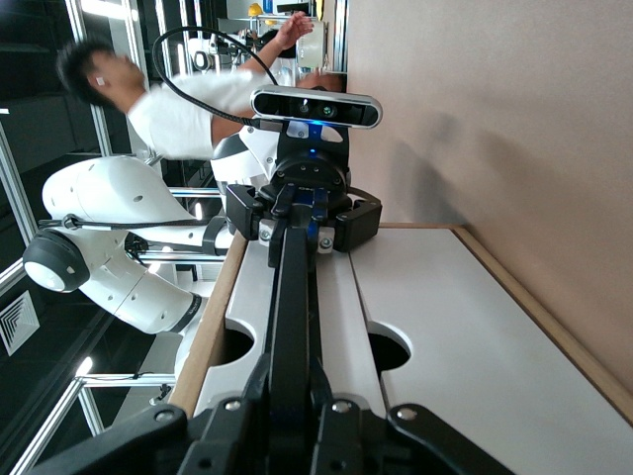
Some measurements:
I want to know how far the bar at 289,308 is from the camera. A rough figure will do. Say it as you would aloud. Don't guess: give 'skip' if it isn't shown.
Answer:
seven inches
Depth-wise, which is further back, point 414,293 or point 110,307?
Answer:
point 110,307
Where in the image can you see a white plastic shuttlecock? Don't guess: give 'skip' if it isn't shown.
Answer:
skip
